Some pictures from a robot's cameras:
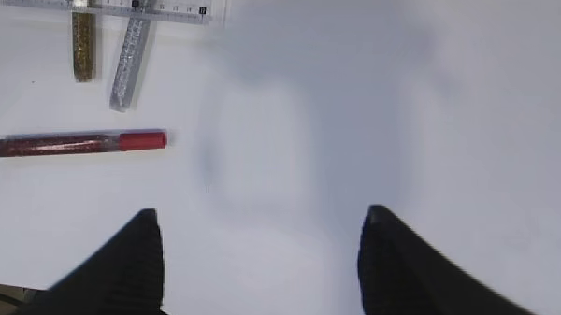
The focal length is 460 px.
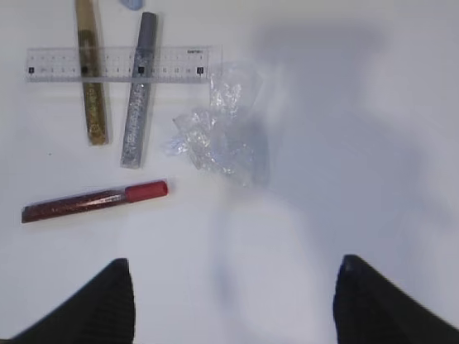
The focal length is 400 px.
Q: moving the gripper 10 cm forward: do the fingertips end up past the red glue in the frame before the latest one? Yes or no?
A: No
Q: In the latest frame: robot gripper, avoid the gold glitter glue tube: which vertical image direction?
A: Down
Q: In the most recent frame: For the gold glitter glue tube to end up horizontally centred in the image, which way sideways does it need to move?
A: Right
